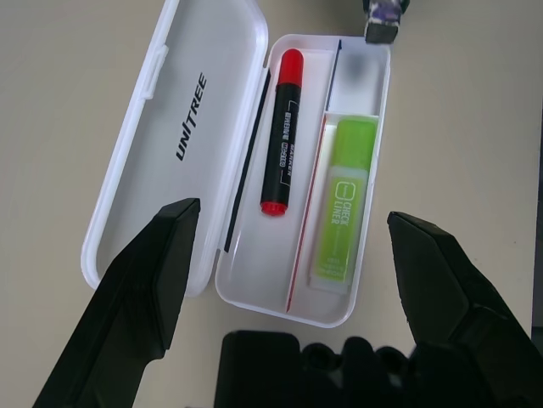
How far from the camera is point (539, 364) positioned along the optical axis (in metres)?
0.063

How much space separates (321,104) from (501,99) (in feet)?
0.381

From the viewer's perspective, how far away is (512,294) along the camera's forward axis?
184 mm

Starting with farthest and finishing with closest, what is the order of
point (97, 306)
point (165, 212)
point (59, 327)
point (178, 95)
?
1. point (59, 327)
2. point (178, 95)
3. point (165, 212)
4. point (97, 306)

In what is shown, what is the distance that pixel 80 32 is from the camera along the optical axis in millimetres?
314

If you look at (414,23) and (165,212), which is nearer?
(165,212)

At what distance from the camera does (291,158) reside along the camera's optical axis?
22.5cm

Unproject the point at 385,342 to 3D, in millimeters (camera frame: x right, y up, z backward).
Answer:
(66, -79, -190)

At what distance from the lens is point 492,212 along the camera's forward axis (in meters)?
0.198

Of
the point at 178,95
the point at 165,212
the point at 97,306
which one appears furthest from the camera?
the point at 178,95

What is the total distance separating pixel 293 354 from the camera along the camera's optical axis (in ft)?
0.200

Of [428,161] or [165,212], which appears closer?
[165,212]

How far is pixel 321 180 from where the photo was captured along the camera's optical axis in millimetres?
223

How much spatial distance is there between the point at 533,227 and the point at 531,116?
0.235ft

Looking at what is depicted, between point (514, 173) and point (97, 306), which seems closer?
point (97, 306)

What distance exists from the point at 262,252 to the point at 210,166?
6.5 cm

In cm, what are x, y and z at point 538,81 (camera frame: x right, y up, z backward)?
(17.2, 8.0, -21.4)

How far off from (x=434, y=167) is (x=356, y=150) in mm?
51

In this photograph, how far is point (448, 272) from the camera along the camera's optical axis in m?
0.083

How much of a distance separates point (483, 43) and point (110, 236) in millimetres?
263

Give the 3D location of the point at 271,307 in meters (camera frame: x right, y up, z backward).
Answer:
(0.001, -0.063, -0.207)

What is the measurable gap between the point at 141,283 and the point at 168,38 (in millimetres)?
141

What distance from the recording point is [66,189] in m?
0.265
